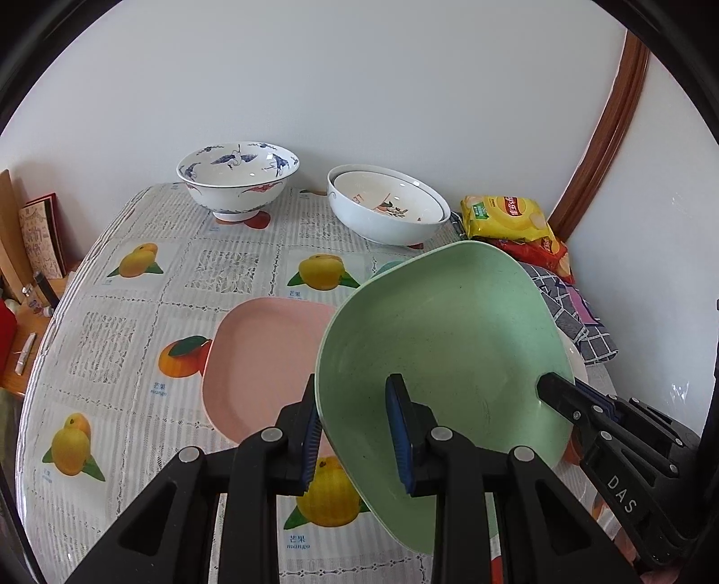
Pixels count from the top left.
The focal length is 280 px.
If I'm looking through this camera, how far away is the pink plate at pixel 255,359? 0.233 metres
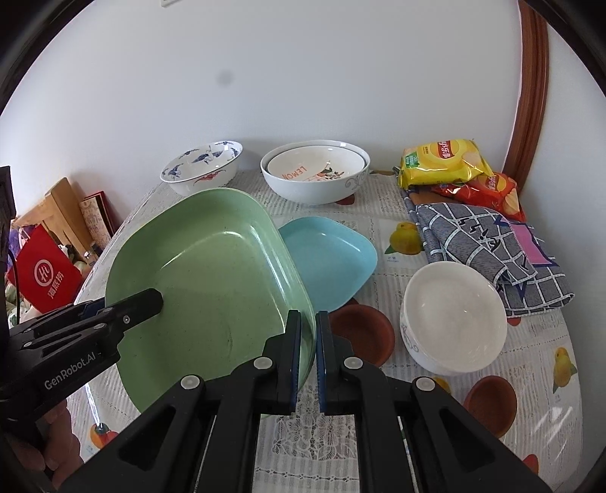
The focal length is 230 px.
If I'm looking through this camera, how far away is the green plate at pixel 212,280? 0.152 metres
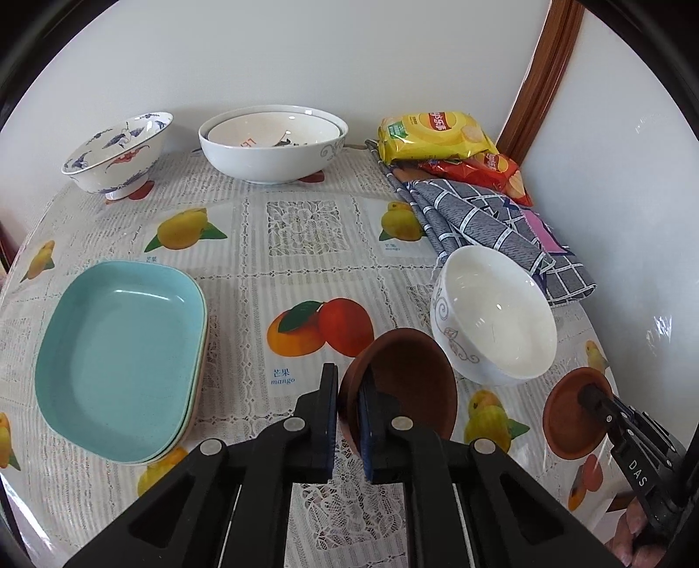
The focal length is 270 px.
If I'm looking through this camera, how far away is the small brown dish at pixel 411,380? 0.129 metres
